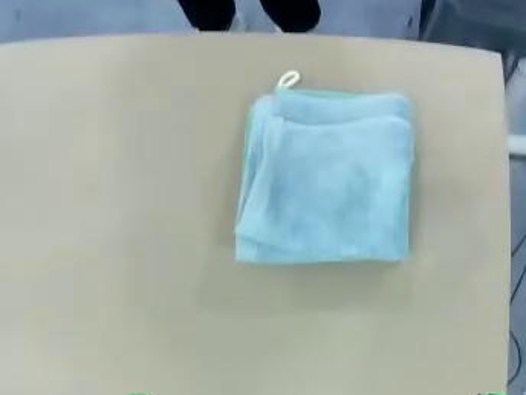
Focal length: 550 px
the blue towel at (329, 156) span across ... 17 cm
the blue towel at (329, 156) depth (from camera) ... 57 cm
